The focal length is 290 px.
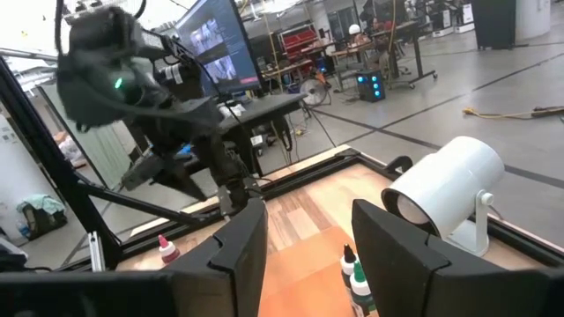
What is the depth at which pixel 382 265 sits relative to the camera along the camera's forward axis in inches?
3.19

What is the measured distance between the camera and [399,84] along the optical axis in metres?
4.965

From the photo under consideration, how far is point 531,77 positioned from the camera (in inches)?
142.65

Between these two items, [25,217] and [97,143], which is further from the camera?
[97,143]

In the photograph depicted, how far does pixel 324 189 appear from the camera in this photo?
77.9 cm

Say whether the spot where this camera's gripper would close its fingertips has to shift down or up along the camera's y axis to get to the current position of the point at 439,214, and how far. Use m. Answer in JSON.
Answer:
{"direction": "down", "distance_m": 0.053}

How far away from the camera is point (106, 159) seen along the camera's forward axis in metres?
4.272

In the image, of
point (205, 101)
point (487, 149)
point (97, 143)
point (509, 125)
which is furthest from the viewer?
point (97, 143)

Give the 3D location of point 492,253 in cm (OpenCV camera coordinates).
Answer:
(32.1, 14.2, 43.5)

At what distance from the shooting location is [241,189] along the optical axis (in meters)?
0.792

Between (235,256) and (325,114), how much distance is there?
5.089 metres

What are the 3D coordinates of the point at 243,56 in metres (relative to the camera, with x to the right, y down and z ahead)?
(-0.161, -0.427, 1.173)

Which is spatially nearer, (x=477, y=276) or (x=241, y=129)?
(x=477, y=276)

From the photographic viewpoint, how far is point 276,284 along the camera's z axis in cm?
51.1

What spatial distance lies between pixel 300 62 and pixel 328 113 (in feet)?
3.305

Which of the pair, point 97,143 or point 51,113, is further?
point 97,143

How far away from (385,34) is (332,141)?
241.0 centimetres

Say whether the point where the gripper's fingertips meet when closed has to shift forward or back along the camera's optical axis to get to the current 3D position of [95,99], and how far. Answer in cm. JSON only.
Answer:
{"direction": "forward", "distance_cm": 18.6}

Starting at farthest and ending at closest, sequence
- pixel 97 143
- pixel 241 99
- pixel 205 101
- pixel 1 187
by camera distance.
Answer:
pixel 97 143, pixel 1 187, pixel 241 99, pixel 205 101

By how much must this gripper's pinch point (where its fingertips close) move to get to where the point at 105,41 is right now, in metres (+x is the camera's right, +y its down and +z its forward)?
(-0.219, -0.158, 0.223)

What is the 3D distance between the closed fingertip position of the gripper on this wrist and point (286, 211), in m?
0.632

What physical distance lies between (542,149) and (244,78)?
7.926ft

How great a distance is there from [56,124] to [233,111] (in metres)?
3.465

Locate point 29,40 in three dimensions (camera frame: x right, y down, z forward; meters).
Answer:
(-3.287, -1.553, 3.682)

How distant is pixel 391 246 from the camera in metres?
0.074

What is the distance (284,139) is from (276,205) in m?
1.207

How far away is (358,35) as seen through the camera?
4859mm
